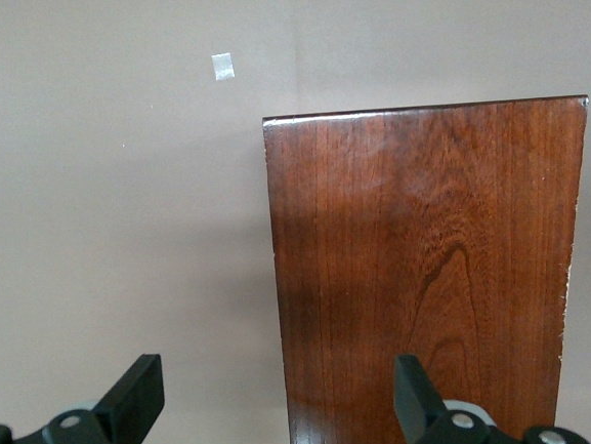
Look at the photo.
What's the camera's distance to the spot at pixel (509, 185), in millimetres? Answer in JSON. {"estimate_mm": 329}
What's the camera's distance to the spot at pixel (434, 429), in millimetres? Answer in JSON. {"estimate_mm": 105}
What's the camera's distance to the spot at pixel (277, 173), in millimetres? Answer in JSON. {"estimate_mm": 323}
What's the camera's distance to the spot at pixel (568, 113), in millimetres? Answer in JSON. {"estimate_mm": 318}
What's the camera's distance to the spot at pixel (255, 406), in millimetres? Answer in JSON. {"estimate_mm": 604}
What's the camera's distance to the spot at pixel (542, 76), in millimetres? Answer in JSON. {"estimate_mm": 513}
